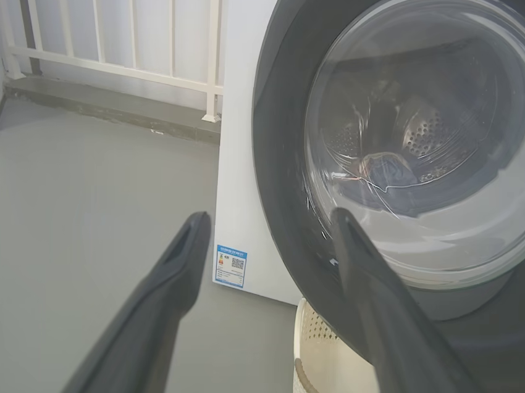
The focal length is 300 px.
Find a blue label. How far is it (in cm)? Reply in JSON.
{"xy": [230, 264], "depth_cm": 62.9}
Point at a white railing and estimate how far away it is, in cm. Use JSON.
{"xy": [131, 16], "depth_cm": 111.6}
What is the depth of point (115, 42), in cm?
118.2
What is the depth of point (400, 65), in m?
0.427
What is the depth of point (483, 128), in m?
0.439
